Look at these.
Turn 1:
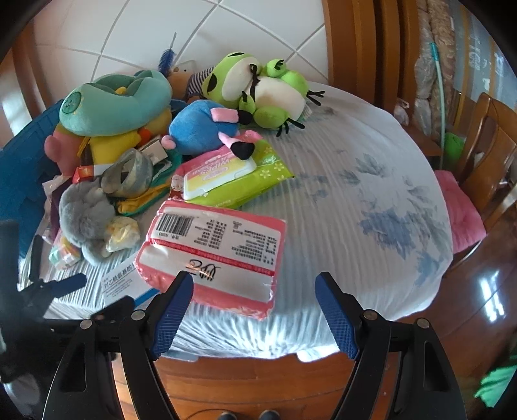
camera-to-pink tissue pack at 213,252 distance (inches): 5
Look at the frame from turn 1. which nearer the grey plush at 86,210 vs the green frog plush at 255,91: grey plush
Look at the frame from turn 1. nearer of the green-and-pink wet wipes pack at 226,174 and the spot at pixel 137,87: green-and-pink wet wipes pack at 226,174
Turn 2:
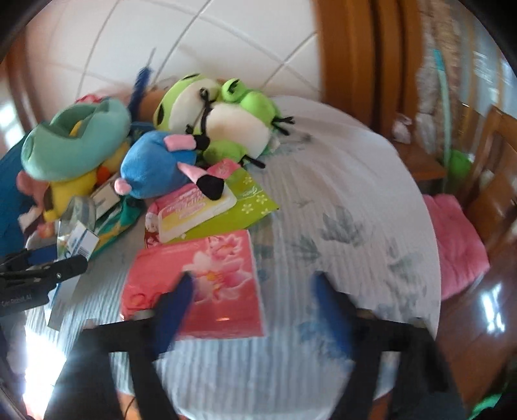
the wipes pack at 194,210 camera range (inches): 8
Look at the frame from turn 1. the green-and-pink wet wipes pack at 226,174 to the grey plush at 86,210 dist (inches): 8
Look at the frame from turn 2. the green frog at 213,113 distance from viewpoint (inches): 11
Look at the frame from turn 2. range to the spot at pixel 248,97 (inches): 10
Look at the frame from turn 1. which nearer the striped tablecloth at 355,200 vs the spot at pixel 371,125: striped tablecloth at 355,200
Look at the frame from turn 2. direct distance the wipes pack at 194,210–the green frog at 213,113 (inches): 7
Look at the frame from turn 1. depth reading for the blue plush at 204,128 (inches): 10
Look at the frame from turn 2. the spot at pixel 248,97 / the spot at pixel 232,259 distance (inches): 10
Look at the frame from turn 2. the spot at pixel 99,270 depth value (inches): 9
